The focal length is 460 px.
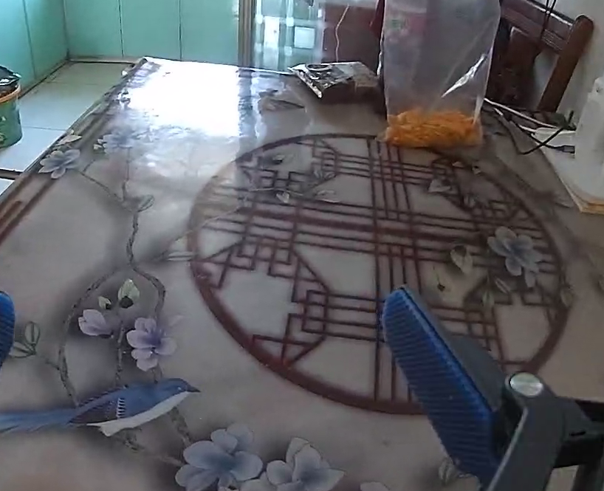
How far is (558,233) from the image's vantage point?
52.2 cm

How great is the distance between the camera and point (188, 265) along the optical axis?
421mm

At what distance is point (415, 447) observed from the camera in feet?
1.025

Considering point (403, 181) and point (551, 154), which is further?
point (551, 154)

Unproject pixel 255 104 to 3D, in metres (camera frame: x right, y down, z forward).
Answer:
(-0.070, -0.221, 0.689)

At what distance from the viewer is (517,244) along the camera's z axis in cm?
49.9

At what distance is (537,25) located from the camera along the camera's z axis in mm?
850

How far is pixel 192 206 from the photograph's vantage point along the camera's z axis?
19.21 inches

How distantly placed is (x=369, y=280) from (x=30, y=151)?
1.923 meters

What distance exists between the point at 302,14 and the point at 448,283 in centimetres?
103.2

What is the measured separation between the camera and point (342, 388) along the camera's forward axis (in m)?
0.346

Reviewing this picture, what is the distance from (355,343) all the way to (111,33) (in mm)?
2853

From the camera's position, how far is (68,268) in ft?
1.287

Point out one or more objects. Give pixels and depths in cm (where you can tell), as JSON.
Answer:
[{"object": "white desk lamp", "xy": [603, 111]}, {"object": "clear zip bag", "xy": [437, 53]}, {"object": "dark crumpled wrapper", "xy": [341, 79], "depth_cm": 71.7}]

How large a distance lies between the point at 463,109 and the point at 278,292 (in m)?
0.413

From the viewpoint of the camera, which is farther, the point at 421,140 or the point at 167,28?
the point at 167,28

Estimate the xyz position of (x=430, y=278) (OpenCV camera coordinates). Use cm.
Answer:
(12.9, 3.6, 44.5)

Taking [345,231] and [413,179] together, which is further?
[413,179]
